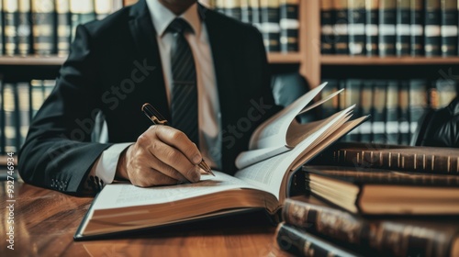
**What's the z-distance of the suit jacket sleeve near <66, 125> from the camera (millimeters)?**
Approximately 1153 millimeters.

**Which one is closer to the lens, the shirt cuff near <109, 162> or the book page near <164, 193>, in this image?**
The book page is closer to the camera.

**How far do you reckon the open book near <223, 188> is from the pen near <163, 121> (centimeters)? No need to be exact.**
It comes to 21 centimeters.

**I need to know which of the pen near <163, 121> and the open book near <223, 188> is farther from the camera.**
I'd go with the pen.

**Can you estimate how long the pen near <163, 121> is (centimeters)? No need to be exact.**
Best guess, 15 centimeters.

